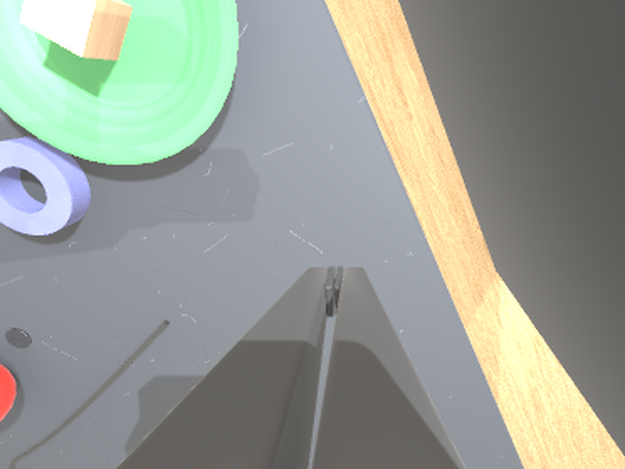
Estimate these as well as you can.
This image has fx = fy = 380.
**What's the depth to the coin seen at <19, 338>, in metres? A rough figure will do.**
Maybe 0.36 m.

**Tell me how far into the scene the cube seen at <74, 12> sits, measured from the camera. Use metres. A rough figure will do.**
The depth is 0.22 m.

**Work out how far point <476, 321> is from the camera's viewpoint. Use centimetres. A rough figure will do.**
Estimated at 127 cm.

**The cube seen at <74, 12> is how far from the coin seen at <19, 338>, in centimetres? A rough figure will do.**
About 28 cm.

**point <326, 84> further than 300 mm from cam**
No.

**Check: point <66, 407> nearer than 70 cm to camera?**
Yes.

